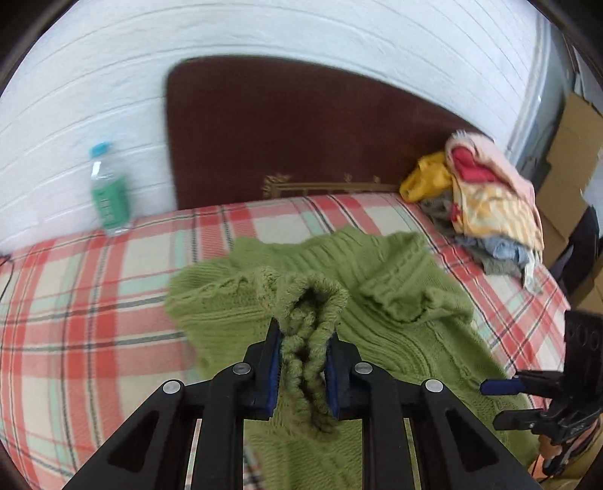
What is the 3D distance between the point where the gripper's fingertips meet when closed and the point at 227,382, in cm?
6.8

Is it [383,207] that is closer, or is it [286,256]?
[286,256]

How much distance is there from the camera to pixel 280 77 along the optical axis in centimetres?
23.9

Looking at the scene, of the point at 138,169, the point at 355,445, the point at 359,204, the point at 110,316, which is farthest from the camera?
the point at 359,204

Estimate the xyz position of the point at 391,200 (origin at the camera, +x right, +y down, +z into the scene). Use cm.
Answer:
(18.8, -12.9, 45.5)

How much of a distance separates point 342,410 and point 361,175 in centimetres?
42.0

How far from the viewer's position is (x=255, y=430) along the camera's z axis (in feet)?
0.432

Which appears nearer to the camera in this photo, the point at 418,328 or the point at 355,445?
the point at 355,445

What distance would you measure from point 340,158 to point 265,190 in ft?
0.460

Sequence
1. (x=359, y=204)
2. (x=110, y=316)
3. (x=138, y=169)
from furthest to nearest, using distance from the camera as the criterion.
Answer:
1. (x=359, y=204)
2. (x=138, y=169)
3. (x=110, y=316)

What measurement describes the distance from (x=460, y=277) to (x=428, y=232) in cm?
11.1

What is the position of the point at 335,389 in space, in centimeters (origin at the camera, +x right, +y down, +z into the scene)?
(1.1, 4.4, 7.0)

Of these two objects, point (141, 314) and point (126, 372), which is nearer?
point (126, 372)

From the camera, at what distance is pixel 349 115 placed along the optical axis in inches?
12.08

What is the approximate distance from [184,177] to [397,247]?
0.338 meters

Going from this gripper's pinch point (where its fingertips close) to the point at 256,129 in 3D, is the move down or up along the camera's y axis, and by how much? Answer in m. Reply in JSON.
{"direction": "up", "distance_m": 0.225}

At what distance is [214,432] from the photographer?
4.6 centimetres

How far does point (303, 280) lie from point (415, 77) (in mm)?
471

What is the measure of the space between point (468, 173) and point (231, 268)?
0.469m

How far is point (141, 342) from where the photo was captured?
0.192 metres

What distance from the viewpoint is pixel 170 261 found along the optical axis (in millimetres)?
271

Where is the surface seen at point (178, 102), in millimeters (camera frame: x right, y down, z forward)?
(-166, -213, 223)

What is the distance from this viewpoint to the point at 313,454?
13.0cm

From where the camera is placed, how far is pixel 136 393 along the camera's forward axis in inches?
6.11

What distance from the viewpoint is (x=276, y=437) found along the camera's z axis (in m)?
0.126

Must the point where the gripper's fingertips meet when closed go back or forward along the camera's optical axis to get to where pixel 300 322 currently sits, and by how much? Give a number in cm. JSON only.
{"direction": "back", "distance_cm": 2.7}

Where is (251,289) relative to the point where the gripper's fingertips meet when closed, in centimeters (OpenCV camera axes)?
(-4.2, -1.2, 5.9)
